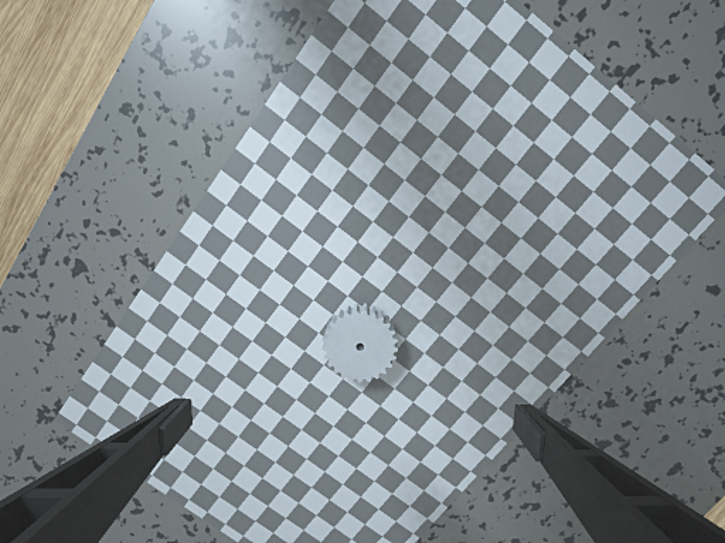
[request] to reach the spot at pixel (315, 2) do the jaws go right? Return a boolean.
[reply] false
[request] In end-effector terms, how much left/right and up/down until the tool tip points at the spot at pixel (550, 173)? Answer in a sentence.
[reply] You point straight at the spot at pixel (550, 173) after moving 13 centimetres right and 9 centimetres up.
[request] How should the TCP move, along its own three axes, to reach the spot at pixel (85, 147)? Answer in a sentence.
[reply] I can touch the spot at pixel (85, 147) with my fingertips by moving 18 centimetres left, 11 centimetres up and 14 centimetres forward.
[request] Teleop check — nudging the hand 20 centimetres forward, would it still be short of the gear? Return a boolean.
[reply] false
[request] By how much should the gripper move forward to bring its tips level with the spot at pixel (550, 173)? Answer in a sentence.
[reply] The spot at pixel (550, 173) lies ahead of the gripper tips, along the gripper axis, by 13 centimetres.
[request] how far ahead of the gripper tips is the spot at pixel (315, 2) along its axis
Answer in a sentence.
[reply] Ignoring sideways offset, the spot at pixel (315, 2) is ahead of the fingertips along the approach axis by 14 centimetres.
